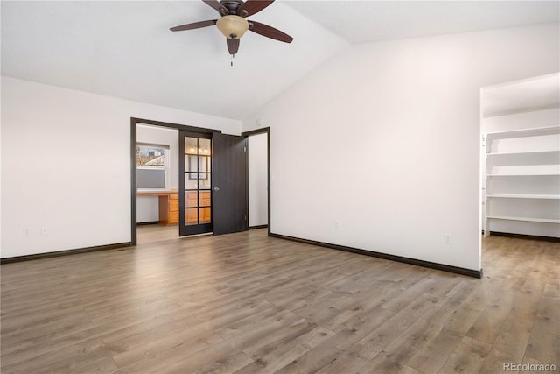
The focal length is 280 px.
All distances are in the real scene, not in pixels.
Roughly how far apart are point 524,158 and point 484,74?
141 inches

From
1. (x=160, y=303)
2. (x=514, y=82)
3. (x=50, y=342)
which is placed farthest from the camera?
(x=514, y=82)

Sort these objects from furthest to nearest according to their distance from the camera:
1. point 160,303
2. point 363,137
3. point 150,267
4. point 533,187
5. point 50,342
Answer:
point 533,187
point 363,137
point 150,267
point 160,303
point 50,342

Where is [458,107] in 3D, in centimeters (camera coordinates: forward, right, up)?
(330, 211, 94)

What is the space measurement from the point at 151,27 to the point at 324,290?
356 cm

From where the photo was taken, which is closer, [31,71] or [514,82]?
[514,82]

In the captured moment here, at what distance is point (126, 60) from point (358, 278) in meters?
4.07

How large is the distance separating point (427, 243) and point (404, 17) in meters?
2.70

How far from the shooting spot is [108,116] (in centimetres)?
452

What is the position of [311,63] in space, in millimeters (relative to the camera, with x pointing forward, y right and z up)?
(4668, 534, 2064)

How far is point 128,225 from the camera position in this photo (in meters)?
4.74

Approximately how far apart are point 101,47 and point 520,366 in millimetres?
4897

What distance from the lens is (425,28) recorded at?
10.8 ft

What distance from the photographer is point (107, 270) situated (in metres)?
3.44

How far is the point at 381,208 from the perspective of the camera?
3984 millimetres

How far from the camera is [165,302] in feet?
8.20

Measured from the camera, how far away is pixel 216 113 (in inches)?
226

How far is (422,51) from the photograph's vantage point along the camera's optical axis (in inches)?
140

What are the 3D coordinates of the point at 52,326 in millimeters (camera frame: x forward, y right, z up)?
(2100, -1709, -1047)

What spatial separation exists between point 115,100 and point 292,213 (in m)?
3.57

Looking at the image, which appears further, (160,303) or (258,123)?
(258,123)

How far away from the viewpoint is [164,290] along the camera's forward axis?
109 inches

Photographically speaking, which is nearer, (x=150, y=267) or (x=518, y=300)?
(x=518, y=300)
